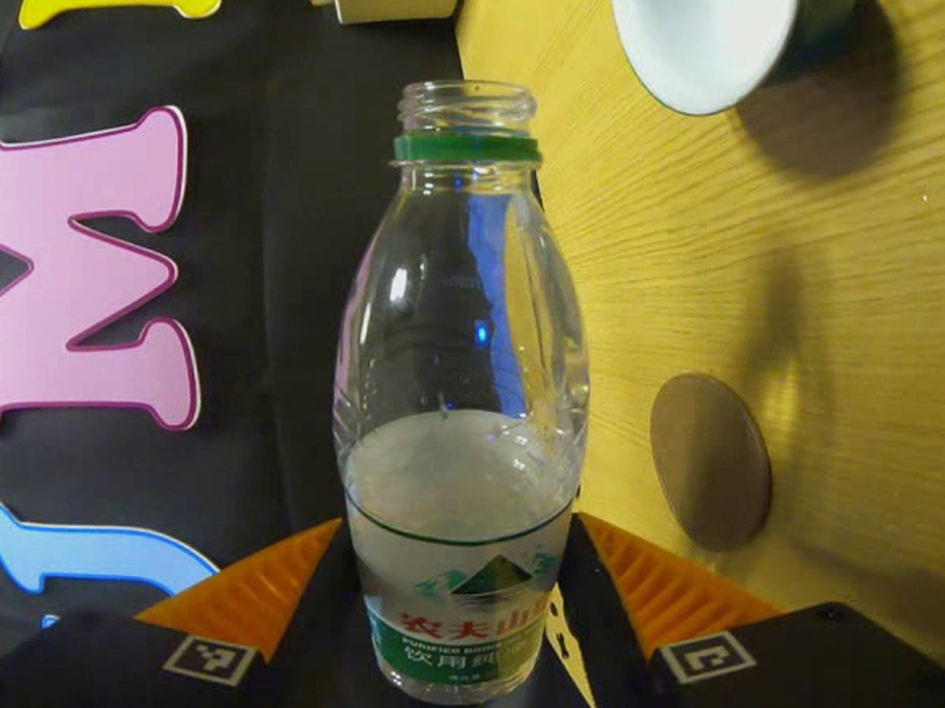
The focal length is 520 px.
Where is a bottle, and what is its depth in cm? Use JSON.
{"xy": [463, 368], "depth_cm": 9.6}
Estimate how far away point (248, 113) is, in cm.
50.6
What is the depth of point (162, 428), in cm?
41.8
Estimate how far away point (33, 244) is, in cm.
40.4
